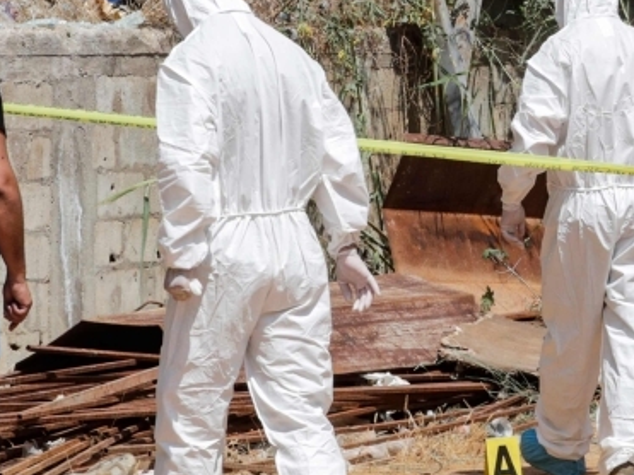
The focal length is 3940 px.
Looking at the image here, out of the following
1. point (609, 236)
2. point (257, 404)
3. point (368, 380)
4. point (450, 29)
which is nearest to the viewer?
point (257, 404)

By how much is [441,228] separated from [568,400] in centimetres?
684

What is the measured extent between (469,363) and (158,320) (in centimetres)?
175

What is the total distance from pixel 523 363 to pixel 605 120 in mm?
3752

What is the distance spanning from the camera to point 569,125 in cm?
1430

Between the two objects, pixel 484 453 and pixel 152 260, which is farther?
pixel 152 260

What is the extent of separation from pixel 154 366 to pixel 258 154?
545cm

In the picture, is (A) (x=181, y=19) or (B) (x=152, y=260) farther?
(B) (x=152, y=260)

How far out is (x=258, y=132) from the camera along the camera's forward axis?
11.0 m

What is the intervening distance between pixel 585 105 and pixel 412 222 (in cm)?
726

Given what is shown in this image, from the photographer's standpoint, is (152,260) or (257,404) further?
(152,260)

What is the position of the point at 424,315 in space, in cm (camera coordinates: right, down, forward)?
(50, 36, 1816)

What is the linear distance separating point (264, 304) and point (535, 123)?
3531mm

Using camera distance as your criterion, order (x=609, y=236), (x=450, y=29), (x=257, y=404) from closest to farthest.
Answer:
(x=257, y=404) < (x=609, y=236) < (x=450, y=29)

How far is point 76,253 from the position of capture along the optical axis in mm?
18689

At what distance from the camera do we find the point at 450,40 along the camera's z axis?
76.7ft

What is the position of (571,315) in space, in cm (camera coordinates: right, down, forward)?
(93, 28, 1434)

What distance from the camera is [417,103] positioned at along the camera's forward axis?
2369 centimetres

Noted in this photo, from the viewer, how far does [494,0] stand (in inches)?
955

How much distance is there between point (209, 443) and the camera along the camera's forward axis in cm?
1087

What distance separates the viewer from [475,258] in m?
21.3

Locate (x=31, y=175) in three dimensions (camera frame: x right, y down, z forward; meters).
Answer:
(-1.31, -0.29, 18.14)

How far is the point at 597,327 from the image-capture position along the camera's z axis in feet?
47.0
